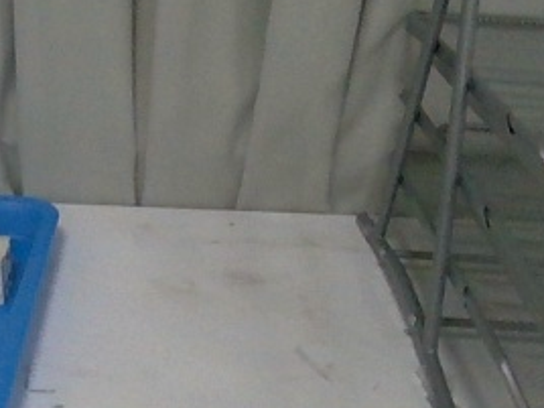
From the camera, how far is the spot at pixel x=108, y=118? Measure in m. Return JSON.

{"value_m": 0.674}

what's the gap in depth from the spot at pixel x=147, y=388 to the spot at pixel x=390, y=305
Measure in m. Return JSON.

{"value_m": 0.129}

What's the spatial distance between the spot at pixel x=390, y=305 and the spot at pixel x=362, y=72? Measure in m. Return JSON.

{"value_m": 0.190}

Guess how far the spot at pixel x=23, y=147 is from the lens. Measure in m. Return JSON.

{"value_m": 0.678}

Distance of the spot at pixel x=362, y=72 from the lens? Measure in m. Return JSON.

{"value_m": 0.683}

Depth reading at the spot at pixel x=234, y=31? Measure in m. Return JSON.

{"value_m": 0.663}

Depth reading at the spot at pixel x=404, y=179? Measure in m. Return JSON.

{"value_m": 0.655}

